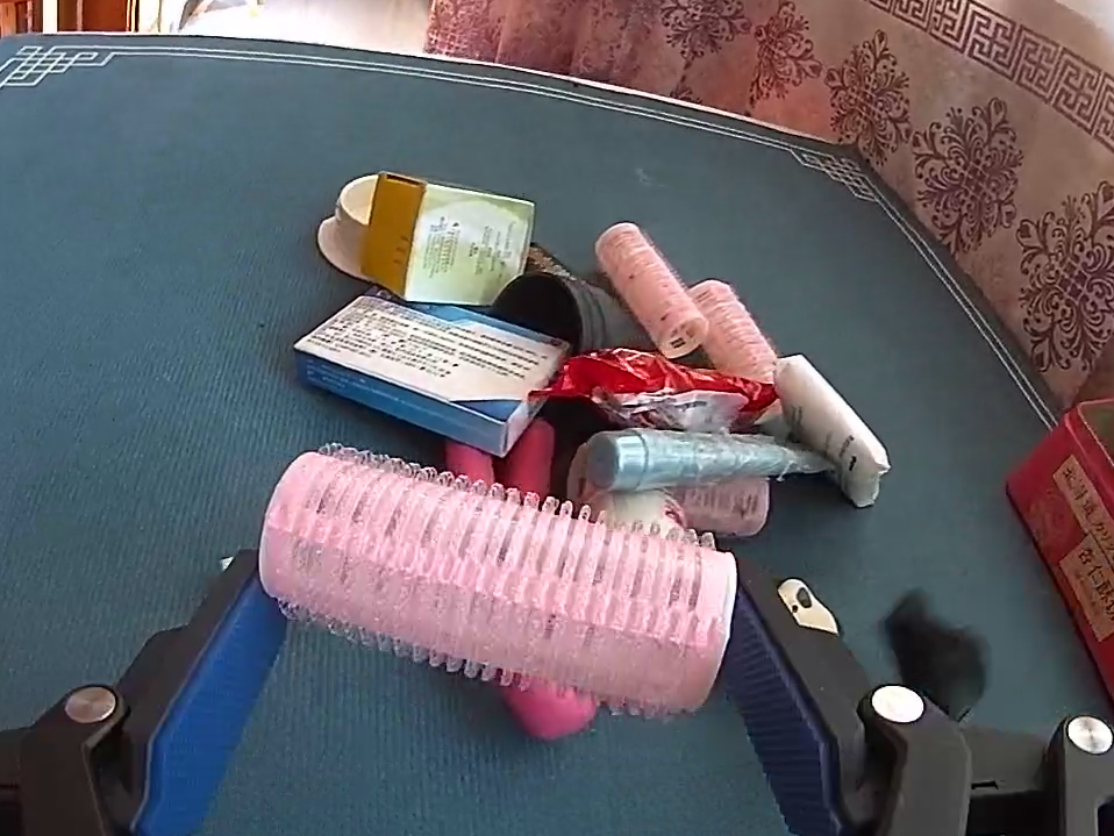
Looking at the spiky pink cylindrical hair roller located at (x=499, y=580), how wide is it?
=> 27 mm
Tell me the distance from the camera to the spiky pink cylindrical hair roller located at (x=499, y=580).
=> The spiky pink cylindrical hair roller located at (x=499, y=580) sits about 94 mm away.
